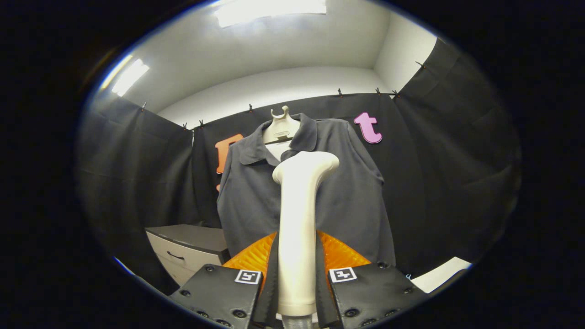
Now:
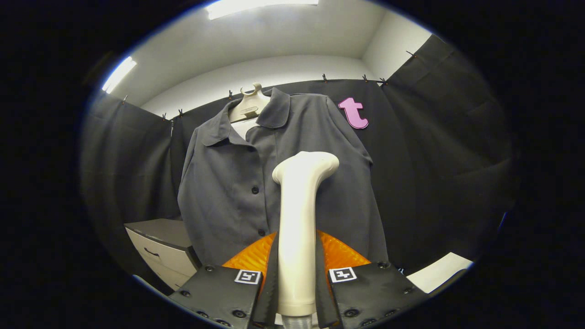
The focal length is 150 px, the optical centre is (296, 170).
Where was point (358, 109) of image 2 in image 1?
[372, 124]
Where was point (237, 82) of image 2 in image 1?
[256, 94]
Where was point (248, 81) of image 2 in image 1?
[267, 94]
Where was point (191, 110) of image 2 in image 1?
[212, 122]
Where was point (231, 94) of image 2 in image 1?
[251, 107]
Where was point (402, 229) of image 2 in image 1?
[412, 237]
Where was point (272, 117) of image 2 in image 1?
[303, 142]
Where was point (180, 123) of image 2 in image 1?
[202, 134]
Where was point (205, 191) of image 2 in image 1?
[244, 203]
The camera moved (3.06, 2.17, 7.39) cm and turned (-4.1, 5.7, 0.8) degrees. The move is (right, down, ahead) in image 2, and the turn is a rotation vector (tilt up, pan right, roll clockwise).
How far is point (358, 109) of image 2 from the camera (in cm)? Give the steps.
In image 1: (372, 124)
Lens distortion: too large to triangulate
Estimated depth ≈ 94.6 cm
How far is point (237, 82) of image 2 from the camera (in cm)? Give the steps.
In image 1: (256, 94)
Lens distortion: too large to triangulate
Estimated depth ≈ 160.8 cm
